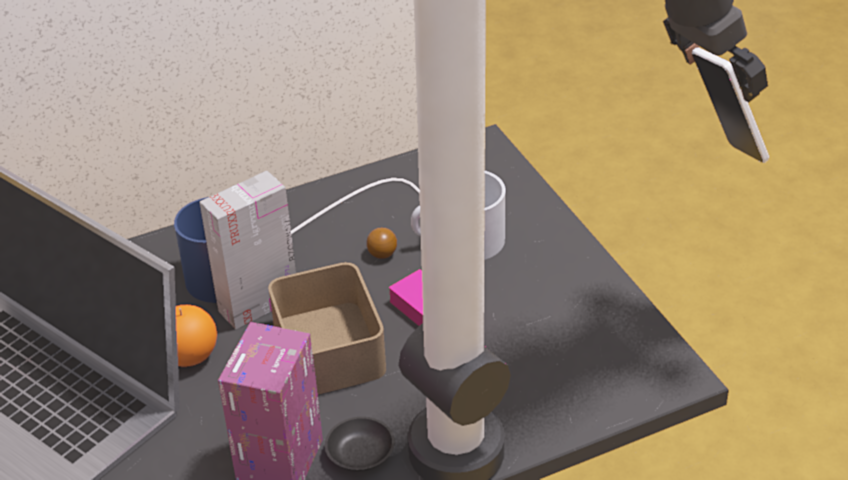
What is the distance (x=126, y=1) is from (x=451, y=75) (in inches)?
33.68

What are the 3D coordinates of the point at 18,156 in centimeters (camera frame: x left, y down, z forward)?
(57.2, -11.8, 204.8)

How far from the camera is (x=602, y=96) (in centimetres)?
349.5

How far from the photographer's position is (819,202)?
3167 mm

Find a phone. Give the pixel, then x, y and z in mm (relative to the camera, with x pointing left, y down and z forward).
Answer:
(730, 105), at (-336, -148, 1593)

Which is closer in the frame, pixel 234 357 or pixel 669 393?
pixel 234 357

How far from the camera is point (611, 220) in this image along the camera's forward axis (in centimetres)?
314.5

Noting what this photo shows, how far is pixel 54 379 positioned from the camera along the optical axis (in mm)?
1716

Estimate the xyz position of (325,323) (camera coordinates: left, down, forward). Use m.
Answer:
(0.121, 0.103, 1.786)

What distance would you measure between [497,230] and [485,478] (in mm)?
383

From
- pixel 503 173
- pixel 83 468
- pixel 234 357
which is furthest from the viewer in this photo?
pixel 503 173

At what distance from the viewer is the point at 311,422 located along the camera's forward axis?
1.593 metres

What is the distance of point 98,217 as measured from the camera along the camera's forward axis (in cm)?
217.0

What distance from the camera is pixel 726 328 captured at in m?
2.882

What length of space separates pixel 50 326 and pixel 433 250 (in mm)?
610

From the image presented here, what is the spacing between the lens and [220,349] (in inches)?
69.39

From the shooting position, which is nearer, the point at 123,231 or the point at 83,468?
the point at 83,468

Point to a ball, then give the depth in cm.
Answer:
(381,243), 185.1 cm

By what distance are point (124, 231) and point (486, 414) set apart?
0.870 metres
